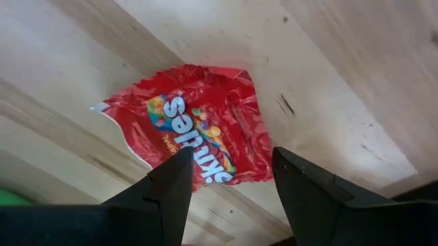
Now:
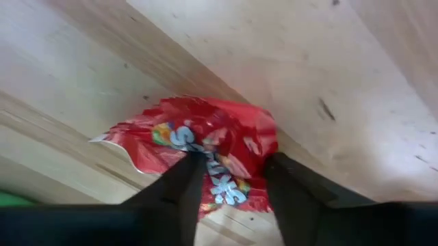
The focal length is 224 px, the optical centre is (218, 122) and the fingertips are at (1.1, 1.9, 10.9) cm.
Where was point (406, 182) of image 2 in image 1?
[360, 169]
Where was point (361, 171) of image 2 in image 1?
[324, 159]
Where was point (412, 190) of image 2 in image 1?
[366, 178]
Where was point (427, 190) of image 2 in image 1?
[376, 178]
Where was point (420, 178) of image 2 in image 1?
[370, 166]
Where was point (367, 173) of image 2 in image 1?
[329, 161]
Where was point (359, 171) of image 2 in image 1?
[323, 159]
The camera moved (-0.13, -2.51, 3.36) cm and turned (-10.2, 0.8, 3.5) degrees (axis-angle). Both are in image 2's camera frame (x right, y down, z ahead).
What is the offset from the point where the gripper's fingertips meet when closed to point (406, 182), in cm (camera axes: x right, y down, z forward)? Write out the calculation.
In image 1: (360, 169)
Lens distortion: small
With the camera's turn undone = (360, 169) rotated by (10.2, -0.8, -3.5) degrees = (355, 120)
Shift in y = 120 - 182 = -62 px
Pixels from centre = 120 - 122 = -2 px
Depth = (focal length * move down - pixels from centre * move ahead) / shift = (224 * (-2.51) - (-2) * 3.36) / (-62) = (-562.24 - (-6.72)) / (-62) = -555.52 / (-62) = 9.0 cm
Right of the camera = (x - centre x) * depth / focal length = (406 - 218) * 9.0 / 224 = 7.6 cm
Down from the camera = (y - centre y) * depth / focal length = (182 - 122) * 9.0 / 224 = 2.4 cm
Offset = (right, down, depth) - fingertips = (7.6, 2.4, 9.0) - (1.1, 1.9, 10.9) = (6.5, 0.5, -1.9) cm
If I closed now, would that point be between the fingertips? no
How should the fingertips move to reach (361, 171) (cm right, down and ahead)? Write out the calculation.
In image 1: (324, 159)
Lens distortion: small
With the camera's turn undone = (324, 159) rotated by (10.2, -0.8, -3.5) degrees = (320, 112)
Shift in y = 112 - 171 = -59 px
Pixels from centre = 112 - 122 = -10 px
Depth = (focal length * move down - pixels from centre * move ahead) / shift = (224 * (-2.51) - (-10) * 3.36) / (-59) = (-562.24 - (-33.6)) / (-59) = -528.64 / (-59) = 9.0 cm
Right of the camera = (x - centre x) * depth / focal length = (361 - 218) * 9.0 / 224 = 5.7 cm
Down from the camera = (y - centre y) * depth / focal length = (171 - 122) * 9.0 / 224 = 2.0 cm
Offset = (right, down, depth) - fingertips = (5.7, 2.0, 9.0) - (1.1, 1.9, 10.9) = (4.6, 0.1, -1.9) cm
If I closed now, would that point be between the fingertips? maybe
